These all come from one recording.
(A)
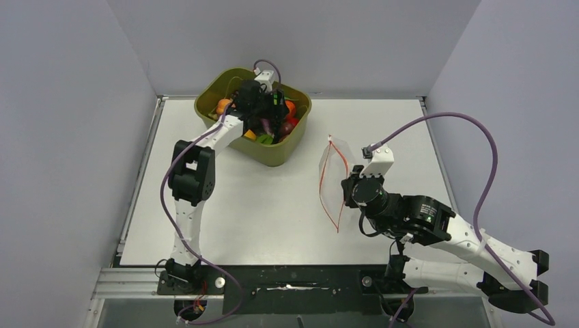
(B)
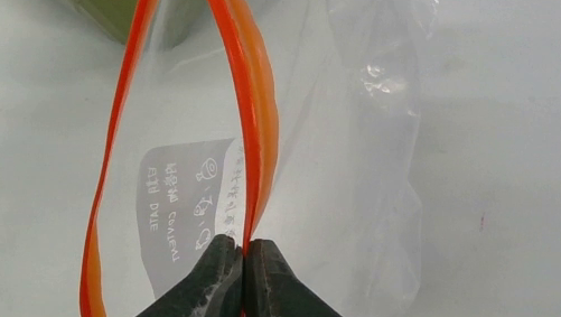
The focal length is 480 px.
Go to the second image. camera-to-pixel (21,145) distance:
0.50 m
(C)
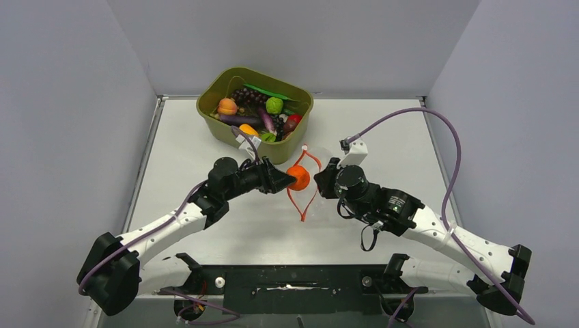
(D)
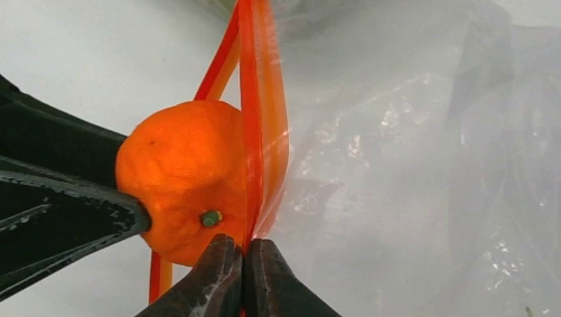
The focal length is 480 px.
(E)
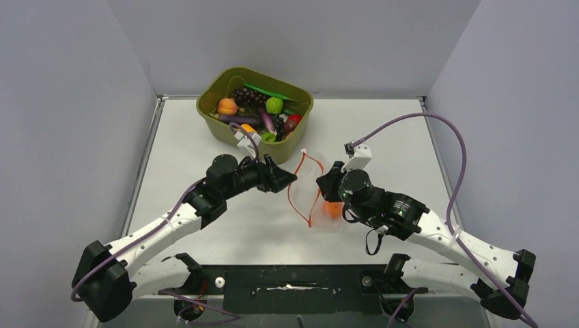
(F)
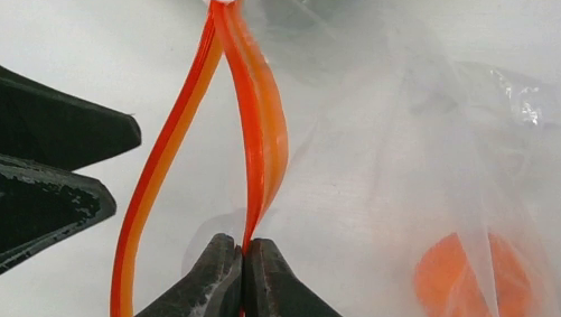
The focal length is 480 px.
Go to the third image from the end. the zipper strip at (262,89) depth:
0.15 m
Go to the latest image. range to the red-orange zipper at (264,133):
0.13 m
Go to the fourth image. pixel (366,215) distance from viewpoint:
0.38 m
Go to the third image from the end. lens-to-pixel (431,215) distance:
0.37 m
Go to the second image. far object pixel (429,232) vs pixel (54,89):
pixel (54,89)
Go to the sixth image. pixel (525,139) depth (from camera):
0.35 m
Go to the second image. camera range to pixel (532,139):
0.41 m
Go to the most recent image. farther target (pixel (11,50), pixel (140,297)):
pixel (11,50)
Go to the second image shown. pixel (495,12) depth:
0.45 m
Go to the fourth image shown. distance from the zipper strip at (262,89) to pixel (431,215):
0.26 m
